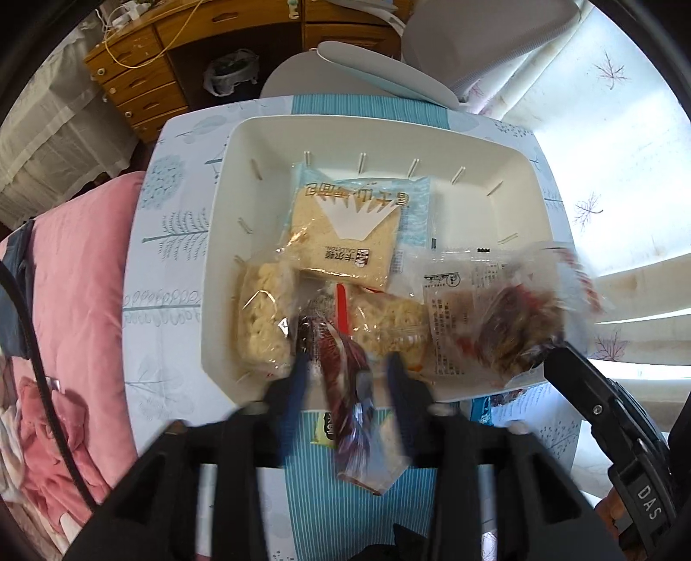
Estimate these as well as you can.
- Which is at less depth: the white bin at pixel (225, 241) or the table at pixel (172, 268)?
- The white bin.
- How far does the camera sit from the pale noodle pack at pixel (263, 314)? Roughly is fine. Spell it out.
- Twenty-one centimetres.
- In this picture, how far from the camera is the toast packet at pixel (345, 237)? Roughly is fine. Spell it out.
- Twenty-three centimetres.
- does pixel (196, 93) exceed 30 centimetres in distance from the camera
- Yes.
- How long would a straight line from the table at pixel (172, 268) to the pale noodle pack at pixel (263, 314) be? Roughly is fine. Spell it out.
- Fifteen centimetres.
